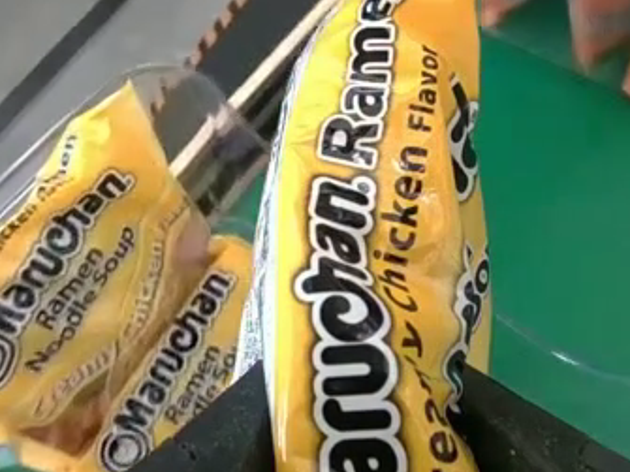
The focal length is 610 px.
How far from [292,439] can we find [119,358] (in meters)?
0.195

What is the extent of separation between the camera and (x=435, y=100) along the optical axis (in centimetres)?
10.2

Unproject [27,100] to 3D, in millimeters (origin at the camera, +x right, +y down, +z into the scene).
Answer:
(-701, -328, 1492)

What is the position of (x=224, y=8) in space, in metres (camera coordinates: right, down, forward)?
(-0.215, -0.537, 1.479)

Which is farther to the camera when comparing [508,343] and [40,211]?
[508,343]

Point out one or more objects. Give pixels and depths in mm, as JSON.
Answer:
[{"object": "yellow Maruchan noodle packet", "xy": [386, 275], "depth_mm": 87}]

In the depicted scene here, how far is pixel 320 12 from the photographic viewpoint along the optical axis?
0.368 m

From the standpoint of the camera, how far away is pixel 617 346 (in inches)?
10.93

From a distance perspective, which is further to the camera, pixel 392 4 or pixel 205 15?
pixel 205 15

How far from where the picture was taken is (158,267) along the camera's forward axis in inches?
10.11

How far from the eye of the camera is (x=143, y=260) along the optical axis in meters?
0.251

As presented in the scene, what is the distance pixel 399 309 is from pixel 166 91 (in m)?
0.192

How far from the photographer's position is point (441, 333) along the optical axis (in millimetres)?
86

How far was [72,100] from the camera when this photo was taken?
4.803 ft

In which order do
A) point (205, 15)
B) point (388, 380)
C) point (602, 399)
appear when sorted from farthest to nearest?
point (205, 15) > point (602, 399) > point (388, 380)

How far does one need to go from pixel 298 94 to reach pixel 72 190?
154mm

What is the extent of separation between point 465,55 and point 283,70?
0.843 ft

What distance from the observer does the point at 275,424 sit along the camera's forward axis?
0.257 feet
